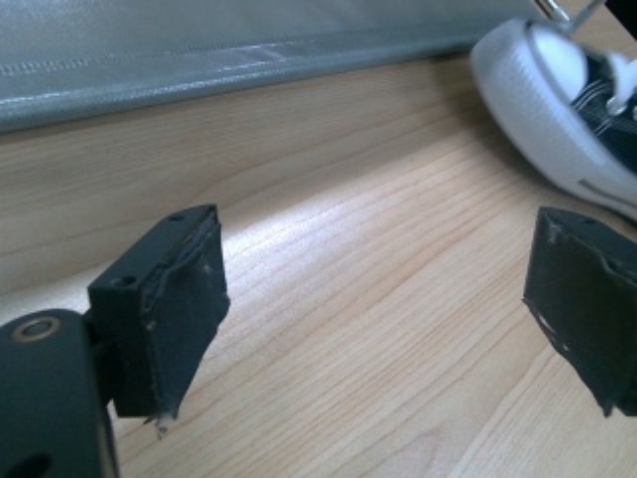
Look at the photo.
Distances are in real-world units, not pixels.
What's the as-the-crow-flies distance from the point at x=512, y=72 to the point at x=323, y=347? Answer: 18.2cm
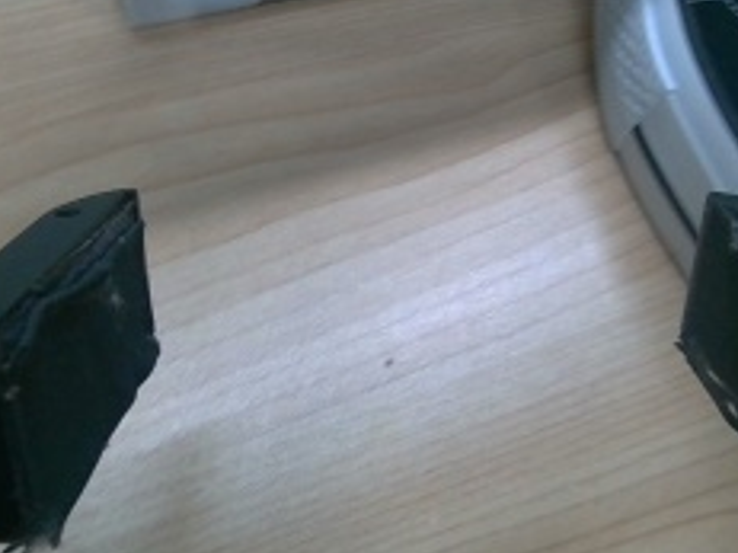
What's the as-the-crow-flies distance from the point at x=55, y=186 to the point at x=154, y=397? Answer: 5.6cm
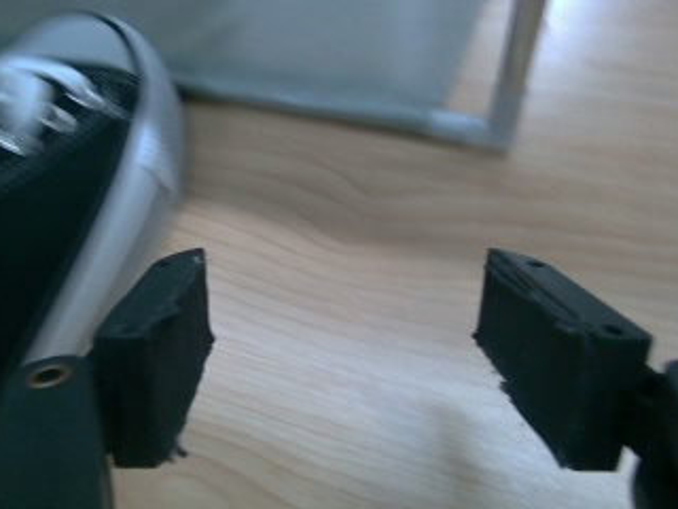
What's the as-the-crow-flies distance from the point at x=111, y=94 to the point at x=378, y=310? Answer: 12.5cm
